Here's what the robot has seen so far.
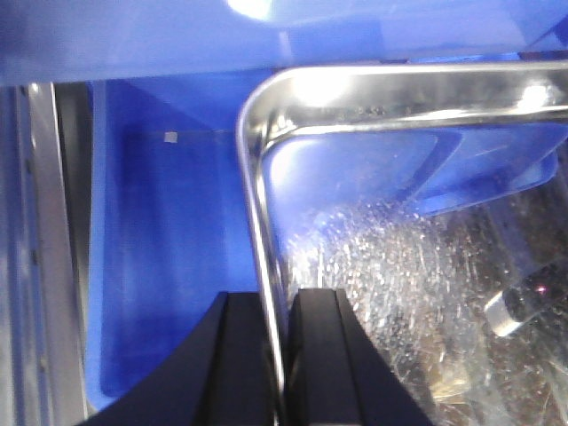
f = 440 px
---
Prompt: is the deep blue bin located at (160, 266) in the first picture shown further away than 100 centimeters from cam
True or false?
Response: false

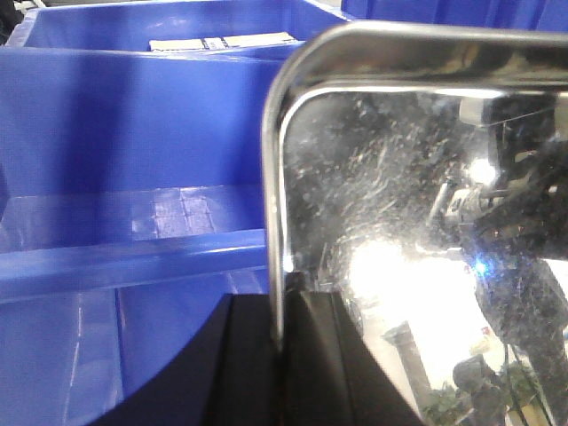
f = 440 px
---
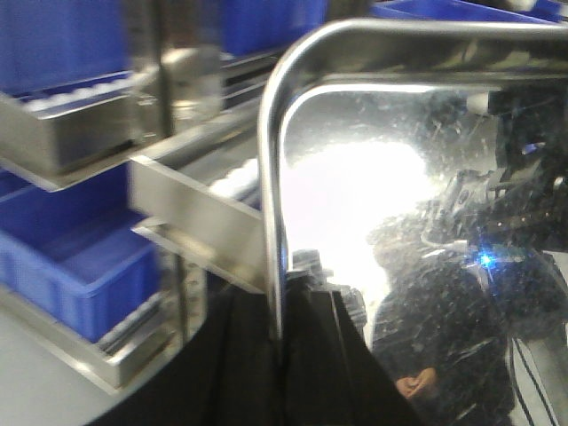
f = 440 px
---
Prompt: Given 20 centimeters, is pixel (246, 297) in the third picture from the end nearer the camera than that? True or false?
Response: true

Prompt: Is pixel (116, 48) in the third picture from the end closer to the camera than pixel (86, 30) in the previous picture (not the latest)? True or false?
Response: true

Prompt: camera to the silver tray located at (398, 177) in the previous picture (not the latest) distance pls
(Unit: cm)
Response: about 16.5 centimeters

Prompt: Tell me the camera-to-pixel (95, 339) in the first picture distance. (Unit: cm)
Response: about 37.6 centimeters

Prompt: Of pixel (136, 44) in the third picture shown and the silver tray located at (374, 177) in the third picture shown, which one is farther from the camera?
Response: pixel (136, 44) in the third picture shown

